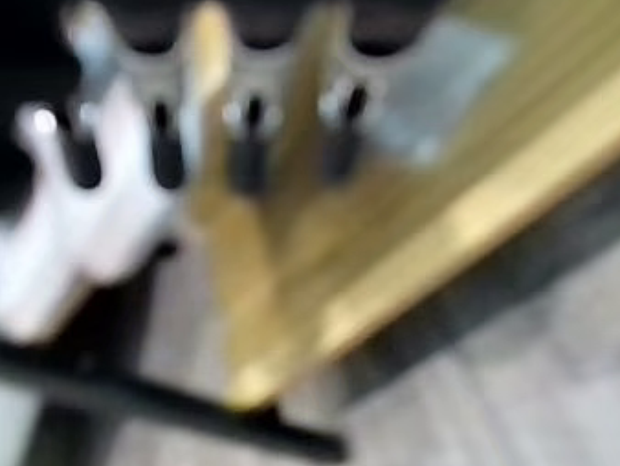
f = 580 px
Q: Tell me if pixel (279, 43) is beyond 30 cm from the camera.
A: No.
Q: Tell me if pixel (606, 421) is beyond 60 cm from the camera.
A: No.
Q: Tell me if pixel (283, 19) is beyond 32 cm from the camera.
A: No.
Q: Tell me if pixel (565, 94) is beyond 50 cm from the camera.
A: No.
